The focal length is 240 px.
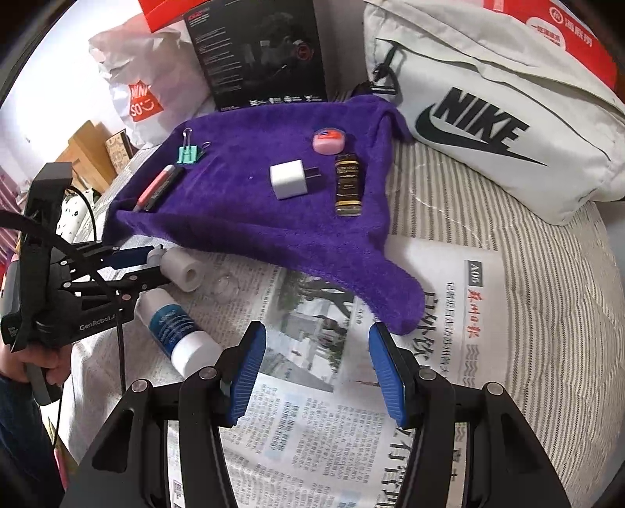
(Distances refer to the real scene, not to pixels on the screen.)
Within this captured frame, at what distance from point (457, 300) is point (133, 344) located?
27.7 centimetres

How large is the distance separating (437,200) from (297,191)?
13.2 cm

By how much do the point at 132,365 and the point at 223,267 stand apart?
133 mm

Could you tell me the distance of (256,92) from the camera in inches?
12.18

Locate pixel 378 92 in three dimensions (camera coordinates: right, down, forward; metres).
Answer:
(0.065, -0.186, 0.202)

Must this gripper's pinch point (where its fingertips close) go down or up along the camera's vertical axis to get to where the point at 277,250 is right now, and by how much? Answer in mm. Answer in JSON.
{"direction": "up", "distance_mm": 47}

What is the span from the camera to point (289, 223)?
20.1 centimetres

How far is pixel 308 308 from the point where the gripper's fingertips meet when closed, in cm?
4.0

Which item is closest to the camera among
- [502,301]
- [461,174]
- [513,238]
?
[502,301]

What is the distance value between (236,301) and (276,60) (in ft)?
1.107

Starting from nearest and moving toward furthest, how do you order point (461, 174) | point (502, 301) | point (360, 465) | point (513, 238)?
point (360, 465), point (502, 301), point (513, 238), point (461, 174)

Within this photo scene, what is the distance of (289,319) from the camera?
167 millimetres

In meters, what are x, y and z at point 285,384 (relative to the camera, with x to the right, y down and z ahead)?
(-0.021, 0.078, 0.144)

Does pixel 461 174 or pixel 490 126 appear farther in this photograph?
pixel 461 174

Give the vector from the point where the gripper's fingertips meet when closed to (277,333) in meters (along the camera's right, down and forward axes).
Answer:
(-0.029, 0.011, 0.033)

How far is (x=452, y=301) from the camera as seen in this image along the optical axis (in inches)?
5.83

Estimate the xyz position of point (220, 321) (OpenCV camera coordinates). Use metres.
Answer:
(-0.076, 0.043, 0.172)

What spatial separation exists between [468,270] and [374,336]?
0.330 ft

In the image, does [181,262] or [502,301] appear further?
[181,262]

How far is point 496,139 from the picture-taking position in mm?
154

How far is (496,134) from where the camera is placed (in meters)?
0.151

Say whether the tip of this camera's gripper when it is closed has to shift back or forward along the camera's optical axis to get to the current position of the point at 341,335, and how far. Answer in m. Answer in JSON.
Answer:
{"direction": "forward", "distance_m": 0.026}

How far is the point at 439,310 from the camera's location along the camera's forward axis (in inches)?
5.84

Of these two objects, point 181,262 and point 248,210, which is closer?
point 181,262

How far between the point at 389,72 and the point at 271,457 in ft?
1.134

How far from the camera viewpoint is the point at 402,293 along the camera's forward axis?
0.135 meters

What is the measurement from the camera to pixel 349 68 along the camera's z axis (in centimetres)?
31.5
